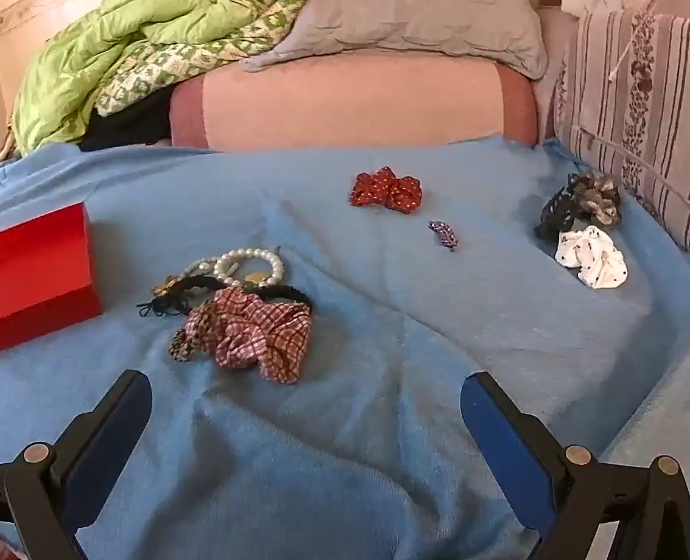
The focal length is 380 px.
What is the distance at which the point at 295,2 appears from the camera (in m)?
0.595

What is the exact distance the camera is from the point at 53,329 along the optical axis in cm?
27.7

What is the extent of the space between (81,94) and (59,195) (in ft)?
1.053

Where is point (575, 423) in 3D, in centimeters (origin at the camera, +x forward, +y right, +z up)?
(21.6, 16.7, -10.3)

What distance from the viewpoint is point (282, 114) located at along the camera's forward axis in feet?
2.264

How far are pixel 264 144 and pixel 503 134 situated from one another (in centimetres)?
51.4

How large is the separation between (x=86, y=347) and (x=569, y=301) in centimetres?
45.3

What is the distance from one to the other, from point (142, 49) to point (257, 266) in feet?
2.341

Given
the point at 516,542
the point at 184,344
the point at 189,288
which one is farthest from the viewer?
the point at 189,288

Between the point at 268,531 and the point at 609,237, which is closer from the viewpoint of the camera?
the point at 268,531

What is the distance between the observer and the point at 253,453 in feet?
0.669

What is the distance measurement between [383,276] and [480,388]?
267 millimetres

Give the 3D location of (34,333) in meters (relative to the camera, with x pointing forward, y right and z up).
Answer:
(0.264, -0.294, -0.056)

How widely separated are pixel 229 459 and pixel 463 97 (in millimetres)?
758

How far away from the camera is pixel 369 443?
0.216 m

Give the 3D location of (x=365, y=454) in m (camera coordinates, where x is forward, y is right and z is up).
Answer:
(0.210, 0.014, -0.106)

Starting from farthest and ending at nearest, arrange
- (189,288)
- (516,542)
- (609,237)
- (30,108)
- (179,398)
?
(30,108)
(609,237)
(189,288)
(179,398)
(516,542)

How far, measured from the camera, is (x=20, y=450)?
0.583 ft

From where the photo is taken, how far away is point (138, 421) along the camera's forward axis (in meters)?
0.087

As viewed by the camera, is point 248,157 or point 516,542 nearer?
point 516,542

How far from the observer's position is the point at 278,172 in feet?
1.903

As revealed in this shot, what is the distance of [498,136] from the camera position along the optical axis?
28.08 inches

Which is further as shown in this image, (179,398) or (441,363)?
(441,363)
